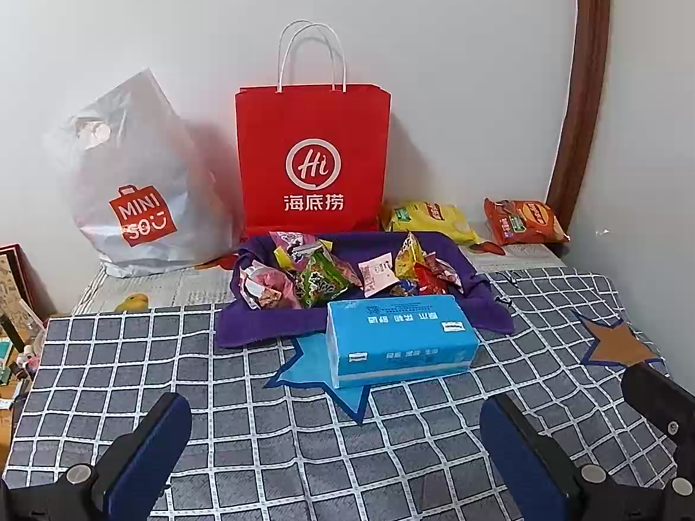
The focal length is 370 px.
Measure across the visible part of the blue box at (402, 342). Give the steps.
Physical span ~ 9.1 cm
Endpoints: (399, 297), (406, 379)
Span in pixels = sqrt((406 - 399)**2 + (379 - 297)**2) = 82 px
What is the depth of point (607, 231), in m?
0.613
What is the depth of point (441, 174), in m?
0.690
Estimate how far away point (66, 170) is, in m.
0.413
